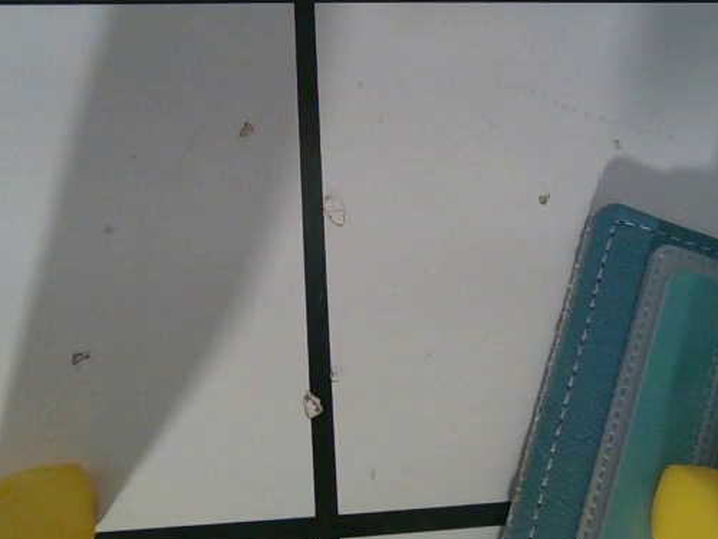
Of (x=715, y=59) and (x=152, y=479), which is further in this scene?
(x=715, y=59)

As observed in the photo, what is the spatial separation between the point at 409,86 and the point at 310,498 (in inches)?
3.08

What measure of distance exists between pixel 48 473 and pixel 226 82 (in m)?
0.074

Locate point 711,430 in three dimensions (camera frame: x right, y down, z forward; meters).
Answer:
(0.064, 0.029, 0.101)

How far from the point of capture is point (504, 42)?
0.114 metres

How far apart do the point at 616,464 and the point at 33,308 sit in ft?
0.353

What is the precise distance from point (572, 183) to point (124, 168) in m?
0.085

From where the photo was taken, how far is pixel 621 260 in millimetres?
107

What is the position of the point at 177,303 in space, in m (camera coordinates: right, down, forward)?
(-0.032, 0.006, 0.101)

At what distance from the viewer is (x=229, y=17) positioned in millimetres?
111

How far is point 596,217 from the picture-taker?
10.9 cm

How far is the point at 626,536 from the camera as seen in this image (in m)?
0.098

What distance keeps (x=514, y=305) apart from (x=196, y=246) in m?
0.059

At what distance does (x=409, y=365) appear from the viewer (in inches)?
4.02

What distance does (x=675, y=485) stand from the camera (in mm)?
88

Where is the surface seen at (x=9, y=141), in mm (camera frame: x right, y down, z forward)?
(-64, -23, 104)

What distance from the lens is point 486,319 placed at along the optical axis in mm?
104

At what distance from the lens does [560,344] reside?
0.104m

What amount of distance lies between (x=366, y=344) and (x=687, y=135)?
7.7 cm
